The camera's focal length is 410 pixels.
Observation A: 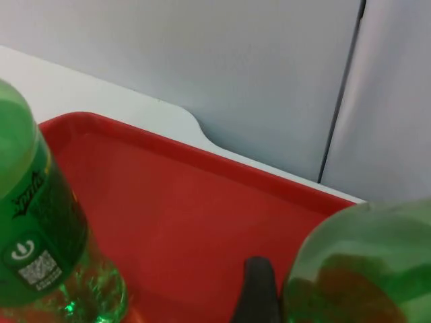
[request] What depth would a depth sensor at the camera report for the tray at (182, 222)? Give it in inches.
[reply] 12.1 inches
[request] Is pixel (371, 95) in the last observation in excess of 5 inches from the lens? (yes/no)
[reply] yes
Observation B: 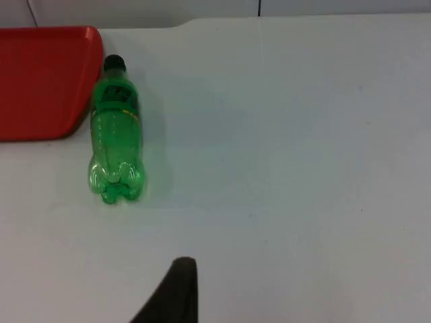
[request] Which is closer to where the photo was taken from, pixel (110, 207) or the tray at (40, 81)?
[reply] pixel (110, 207)
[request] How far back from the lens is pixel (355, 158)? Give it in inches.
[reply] 20.3 inches
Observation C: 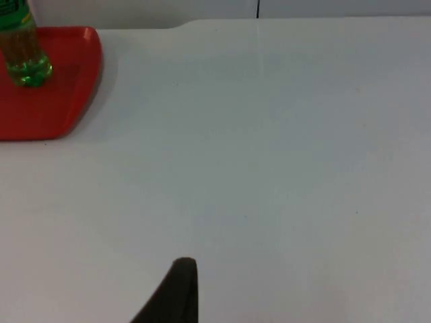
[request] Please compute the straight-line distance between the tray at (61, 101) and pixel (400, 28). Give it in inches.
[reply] 22.4 inches
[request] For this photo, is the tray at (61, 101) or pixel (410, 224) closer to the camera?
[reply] pixel (410, 224)
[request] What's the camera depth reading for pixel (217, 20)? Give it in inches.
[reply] 28.7 inches
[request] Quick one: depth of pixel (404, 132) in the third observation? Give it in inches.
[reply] 21.5 inches
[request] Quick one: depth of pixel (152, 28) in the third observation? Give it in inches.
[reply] 29.2 inches
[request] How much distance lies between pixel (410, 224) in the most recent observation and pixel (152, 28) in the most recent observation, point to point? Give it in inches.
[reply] 21.2 inches
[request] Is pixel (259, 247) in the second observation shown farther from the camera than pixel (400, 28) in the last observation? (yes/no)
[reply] no
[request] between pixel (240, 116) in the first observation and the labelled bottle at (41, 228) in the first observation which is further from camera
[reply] pixel (240, 116) in the first observation
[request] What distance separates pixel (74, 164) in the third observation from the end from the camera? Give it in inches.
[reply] 13.6 inches
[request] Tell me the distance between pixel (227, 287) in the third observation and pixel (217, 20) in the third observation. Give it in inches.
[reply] 19.6 inches
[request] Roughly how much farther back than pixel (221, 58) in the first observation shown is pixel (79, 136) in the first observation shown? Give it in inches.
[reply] 2.1 inches
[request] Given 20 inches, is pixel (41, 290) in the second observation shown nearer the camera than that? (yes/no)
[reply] yes
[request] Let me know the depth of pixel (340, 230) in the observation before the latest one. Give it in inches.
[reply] 17.7 inches
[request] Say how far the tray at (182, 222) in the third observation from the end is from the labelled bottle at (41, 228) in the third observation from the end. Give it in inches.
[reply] 6.3 inches
